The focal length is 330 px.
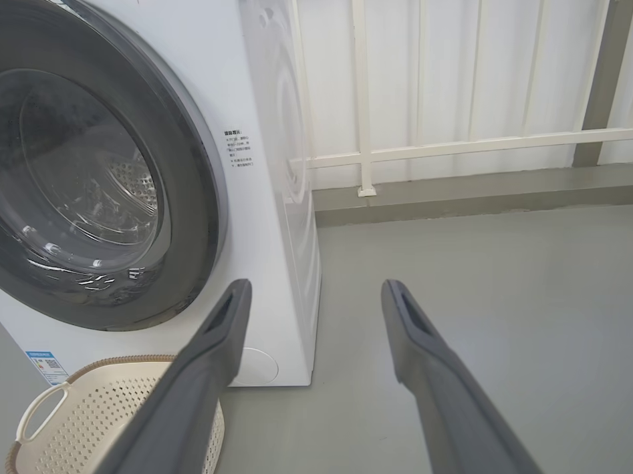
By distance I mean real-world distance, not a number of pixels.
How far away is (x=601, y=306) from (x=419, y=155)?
67.9 cm

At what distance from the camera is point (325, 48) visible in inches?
41.33

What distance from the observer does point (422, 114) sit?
1101mm

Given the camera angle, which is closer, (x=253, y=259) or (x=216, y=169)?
(x=216, y=169)

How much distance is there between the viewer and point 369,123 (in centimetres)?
111.0

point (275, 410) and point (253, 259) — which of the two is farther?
point (275, 410)

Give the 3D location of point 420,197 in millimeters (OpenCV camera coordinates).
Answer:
(370, -137, 1179)

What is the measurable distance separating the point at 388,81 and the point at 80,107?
93.6cm

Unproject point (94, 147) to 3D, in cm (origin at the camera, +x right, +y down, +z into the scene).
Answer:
(-31.0, -12.6, 44.5)

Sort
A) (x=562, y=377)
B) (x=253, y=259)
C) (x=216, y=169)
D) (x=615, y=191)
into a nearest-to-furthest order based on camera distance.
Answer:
(x=216, y=169) < (x=253, y=259) < (x=562, y=377) < (x=615, y=191)

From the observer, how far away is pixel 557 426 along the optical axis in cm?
48.8

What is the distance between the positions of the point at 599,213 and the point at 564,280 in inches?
16.93

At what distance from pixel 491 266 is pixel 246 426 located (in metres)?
0.705

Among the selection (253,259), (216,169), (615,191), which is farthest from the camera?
(615,191)

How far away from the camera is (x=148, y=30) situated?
1.100ft

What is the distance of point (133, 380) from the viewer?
56.3 cm

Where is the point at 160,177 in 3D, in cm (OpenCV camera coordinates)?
(-18.6, -7.1, 38.6)

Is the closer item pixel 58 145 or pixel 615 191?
pixel 58 145

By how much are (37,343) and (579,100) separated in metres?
1.585

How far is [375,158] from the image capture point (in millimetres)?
1165

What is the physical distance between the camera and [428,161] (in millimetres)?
1257

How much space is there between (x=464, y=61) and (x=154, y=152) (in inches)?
40.75

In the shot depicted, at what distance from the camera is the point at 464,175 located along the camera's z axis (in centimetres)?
127.0
